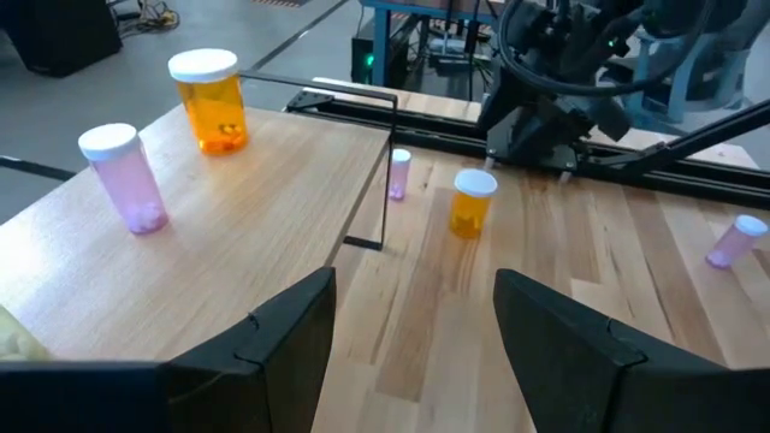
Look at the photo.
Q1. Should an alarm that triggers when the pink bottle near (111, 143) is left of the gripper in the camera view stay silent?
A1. no

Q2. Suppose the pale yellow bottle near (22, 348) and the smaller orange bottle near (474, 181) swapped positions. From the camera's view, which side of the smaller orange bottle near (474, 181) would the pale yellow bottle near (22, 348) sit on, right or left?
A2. right

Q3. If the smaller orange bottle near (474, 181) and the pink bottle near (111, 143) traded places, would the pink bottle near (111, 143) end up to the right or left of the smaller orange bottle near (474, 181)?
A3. right

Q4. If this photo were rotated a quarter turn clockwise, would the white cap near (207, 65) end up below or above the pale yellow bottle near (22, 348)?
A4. below

